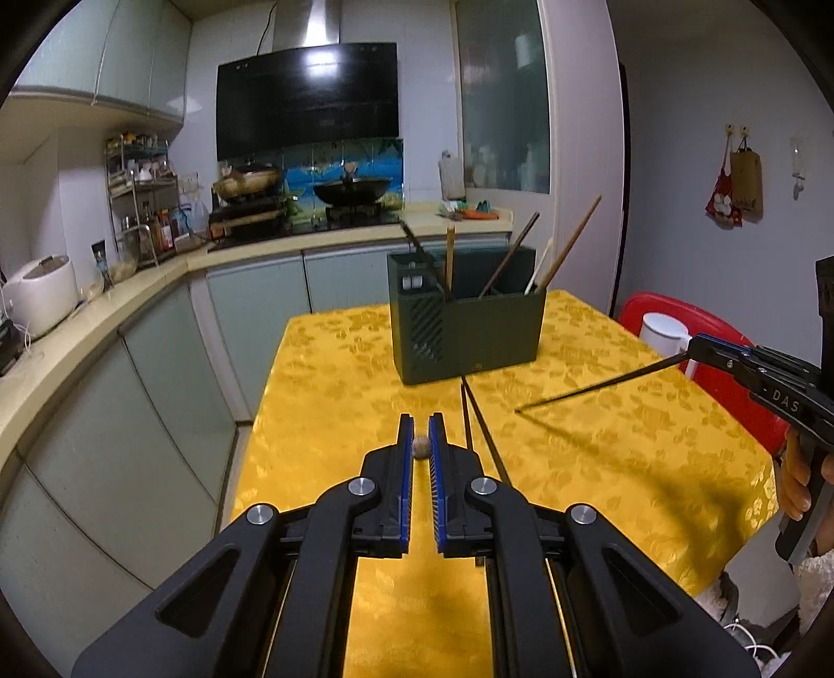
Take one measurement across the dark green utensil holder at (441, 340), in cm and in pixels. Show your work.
Real span ~ 16.5 cm
Edge pixels: (464, 251), (472, 373)
Apparent span = sqrt((472 - 464)**2 + (373 - 251)**2) = 122 px
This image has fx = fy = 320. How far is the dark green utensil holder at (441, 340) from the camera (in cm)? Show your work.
Distance from the camera = focal length * real span / apparent span = 320 * 16.5 / 122 = 43.3 cm
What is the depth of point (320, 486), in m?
0.28
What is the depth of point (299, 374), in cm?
45.7
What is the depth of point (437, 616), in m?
0.17
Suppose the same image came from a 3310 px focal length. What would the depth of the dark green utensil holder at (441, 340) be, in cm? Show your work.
Distance from the camera = focal length * real span / apparent span = 3310 * 16.5 / 122 = 447.7 cm
